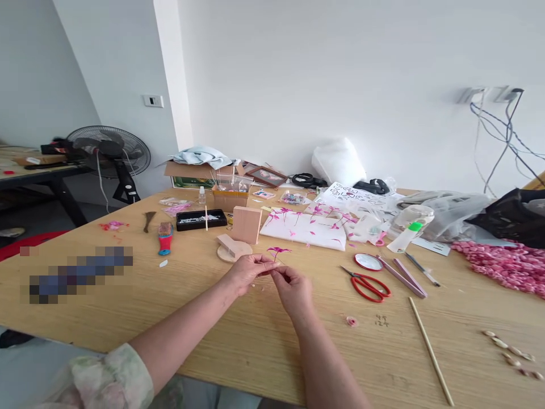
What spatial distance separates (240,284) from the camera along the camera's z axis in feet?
0.985

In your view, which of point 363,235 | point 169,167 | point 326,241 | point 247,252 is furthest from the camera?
point 169,167

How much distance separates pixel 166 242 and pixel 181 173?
0.445m

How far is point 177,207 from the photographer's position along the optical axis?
2.275ft

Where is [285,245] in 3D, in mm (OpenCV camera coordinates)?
(37, 165, 545)

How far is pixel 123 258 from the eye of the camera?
42.1 cm

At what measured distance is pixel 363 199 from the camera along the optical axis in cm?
97.4

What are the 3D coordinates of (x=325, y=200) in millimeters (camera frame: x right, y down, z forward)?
(250, -24, 877)

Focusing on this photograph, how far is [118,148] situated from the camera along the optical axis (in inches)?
37.62

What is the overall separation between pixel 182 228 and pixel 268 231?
0.942 feet

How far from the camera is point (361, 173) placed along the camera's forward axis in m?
1.172

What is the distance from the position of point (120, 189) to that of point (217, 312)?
167.0 cm

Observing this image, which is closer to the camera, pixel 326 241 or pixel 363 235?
pixel 326 241

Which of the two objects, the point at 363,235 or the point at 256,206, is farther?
the point at 256,206

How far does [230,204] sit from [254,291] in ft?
1.311

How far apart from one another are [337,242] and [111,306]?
0.571 meters

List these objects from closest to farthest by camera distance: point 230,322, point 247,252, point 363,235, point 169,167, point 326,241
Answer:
point 230,322 < point 247,252 < point 326,241 < point 363,235 < point 169,167

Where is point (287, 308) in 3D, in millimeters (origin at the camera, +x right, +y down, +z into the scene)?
(24, 225, 293)

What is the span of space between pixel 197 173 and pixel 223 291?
0.650 meters

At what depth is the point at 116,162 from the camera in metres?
0.977

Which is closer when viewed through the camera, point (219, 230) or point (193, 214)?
point (219, 230)

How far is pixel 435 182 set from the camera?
1.111 meters

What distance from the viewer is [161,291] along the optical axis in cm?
35.4
